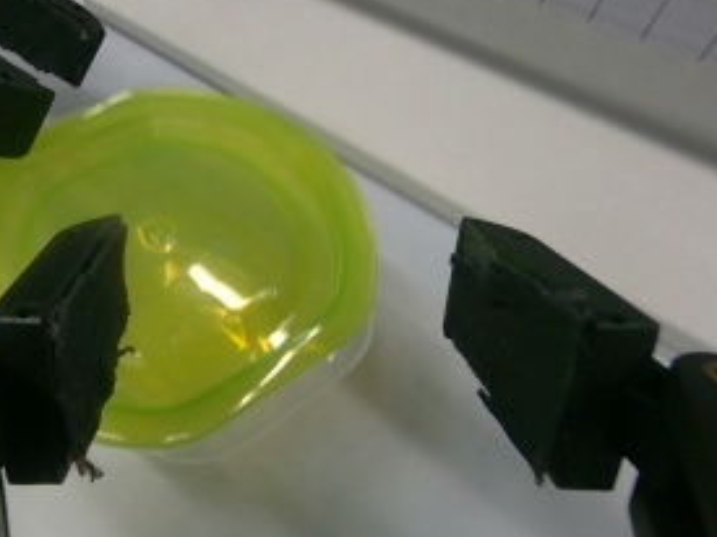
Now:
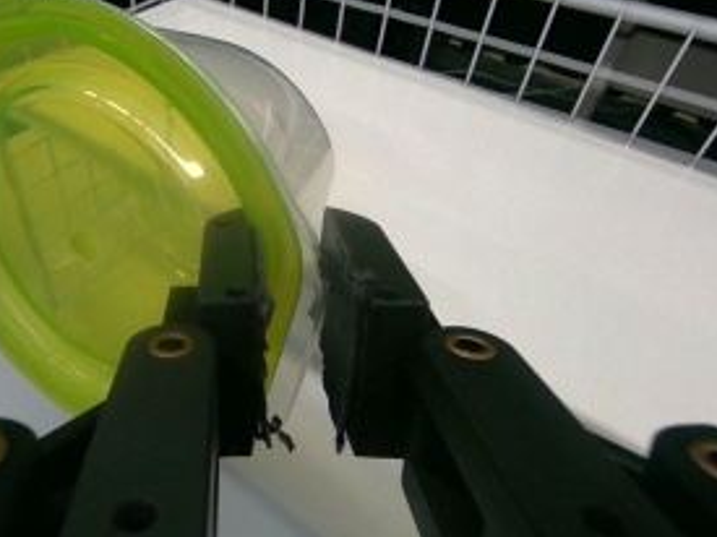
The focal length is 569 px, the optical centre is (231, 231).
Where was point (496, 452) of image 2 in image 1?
on the gripper
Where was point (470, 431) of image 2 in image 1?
on the gripper
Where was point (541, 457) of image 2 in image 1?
on the gripper
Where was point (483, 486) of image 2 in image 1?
on the gripper
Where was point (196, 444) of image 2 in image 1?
on the gripper
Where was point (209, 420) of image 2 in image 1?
on the gripper
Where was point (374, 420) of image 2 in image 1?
on the gripper
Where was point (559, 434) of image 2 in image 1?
on the gripper
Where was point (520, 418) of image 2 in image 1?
on the gripper
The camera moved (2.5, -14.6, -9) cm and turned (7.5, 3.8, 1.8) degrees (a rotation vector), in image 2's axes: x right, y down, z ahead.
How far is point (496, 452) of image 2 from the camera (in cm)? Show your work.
In image 1: it moves with the camera, so can't triangulate
Depth ≈ 5.3 cm
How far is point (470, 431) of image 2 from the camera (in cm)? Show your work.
In image 1: it moves with the camera, so can't triangulate
Depth ≈ 5.7 cm
